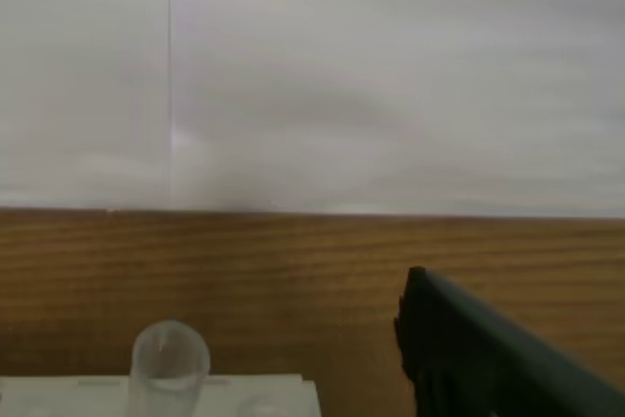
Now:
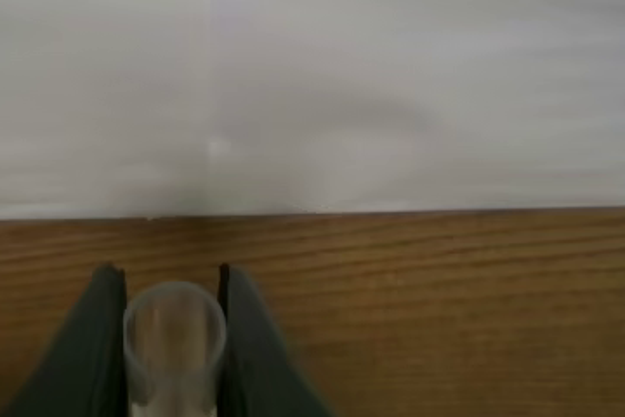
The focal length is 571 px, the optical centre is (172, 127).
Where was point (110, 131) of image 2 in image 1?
[71, 117]
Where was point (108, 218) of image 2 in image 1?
[69, 209]
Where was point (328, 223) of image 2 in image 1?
[293, 223]
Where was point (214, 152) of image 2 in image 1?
[177, 144]
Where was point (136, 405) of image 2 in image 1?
on the gripper
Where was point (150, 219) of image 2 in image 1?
[111, 212]
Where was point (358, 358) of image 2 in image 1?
[312, 361]
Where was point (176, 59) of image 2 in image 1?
[137, 45]
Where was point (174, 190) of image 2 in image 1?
[136, 182]
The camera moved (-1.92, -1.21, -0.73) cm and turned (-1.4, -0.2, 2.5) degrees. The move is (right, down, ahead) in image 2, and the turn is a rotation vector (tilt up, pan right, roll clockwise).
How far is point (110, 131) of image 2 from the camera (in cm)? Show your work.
Match in image 1: (71, 117)
Lens distortion: small
Without the rotation = (71, 117) rotated by (1.4, 0.2, -2.5) degrees = (72, 107)
Parallax in x = 72 - 110 = -38 px
Pixels from centre = 72 - 172 = -100 px
Depth = (focal length * move right - pixels from centre * move ahead) / parallax = (571 * (-1.92) - (-100) * (-0.73)) / (-38) = (-1096.32 - 73) / (-38) = -1169.32 / (-38) = 30.8 cm
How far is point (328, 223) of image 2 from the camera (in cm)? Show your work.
Match in image 1: (293, 223)
Lens distortion: small
Without the rotation = (293, 223) rotated by (1.4, 0.2, -2.5) degrees = (298, 203)
Parallax in x = 298 - 328 = -30 px
Pixels from centre = 298 - 172 = 126 px
Depth = (focal length * move right - pixels from centre * move ahead) / parallax = (571 * (-1.92) - 126 * (-0.73)) / (-30) = (-1096.32 - (-91.98)) / (-30) = -1004.34 / (-30) = 33.5 cm
